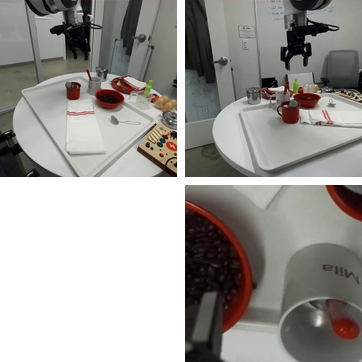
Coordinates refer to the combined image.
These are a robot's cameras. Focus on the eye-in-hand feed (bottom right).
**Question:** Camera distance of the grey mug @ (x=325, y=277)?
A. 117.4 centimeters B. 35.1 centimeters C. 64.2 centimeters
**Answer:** B

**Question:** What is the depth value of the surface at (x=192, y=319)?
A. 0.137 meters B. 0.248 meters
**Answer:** A

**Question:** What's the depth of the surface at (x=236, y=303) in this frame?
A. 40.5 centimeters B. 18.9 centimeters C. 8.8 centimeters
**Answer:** A

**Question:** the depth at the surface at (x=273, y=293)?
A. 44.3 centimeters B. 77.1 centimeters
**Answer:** A

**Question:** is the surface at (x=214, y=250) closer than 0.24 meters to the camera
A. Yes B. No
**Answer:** B

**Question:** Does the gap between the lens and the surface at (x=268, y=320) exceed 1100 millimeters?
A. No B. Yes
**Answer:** A

